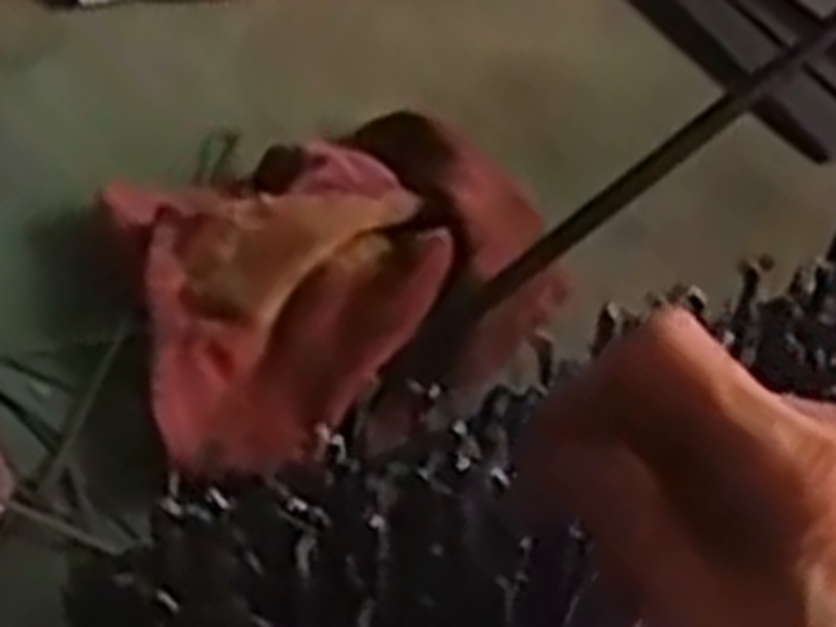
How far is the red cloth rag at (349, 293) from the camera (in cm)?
64.7
